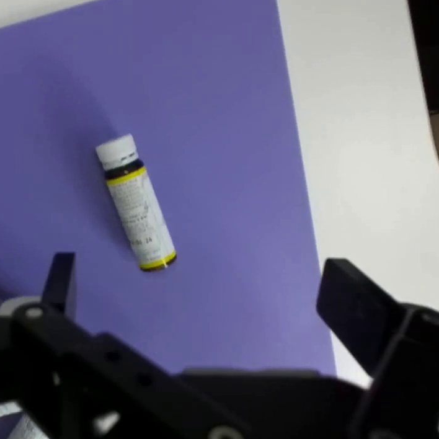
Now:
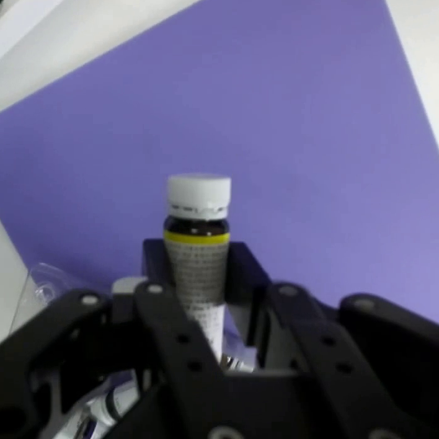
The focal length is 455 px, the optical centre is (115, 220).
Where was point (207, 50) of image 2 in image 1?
[110, 50]
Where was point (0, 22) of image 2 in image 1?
out of view
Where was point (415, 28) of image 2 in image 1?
[300, 76]
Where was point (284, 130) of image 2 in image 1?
[171, 146]
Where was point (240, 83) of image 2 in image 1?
[137, 91]
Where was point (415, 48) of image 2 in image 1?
[298, 94]
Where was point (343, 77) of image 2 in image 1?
[232, 106]
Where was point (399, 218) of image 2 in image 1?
[261, 249]
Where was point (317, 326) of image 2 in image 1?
on the gripper
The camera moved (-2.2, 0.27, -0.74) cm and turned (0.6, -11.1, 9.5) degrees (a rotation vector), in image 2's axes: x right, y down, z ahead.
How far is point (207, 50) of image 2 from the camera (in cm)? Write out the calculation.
Match in image 1: (110, 50)
Lens distortion: small
Without the rotation = (110, 50) rotated by (-0.6, 11.1, -9.5) degrees = (170, 49)
Parallax in x = 170 - 207 = -37 px
Pixels from centre = 170 - 115 = 55 px
Depth = (focal length · move right - pixels from centre · move ahead) / parallax = (455 · (-2.2) - 55 · (-0.74)) / (-37) = (-1001 - (-40.7)) / (-37) = -960.3 / (-37) = 26.0 cm
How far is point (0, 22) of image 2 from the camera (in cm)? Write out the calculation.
Match in image 1: out of view, so can't triangulate
Estimated depth ≈ 23.9 cm
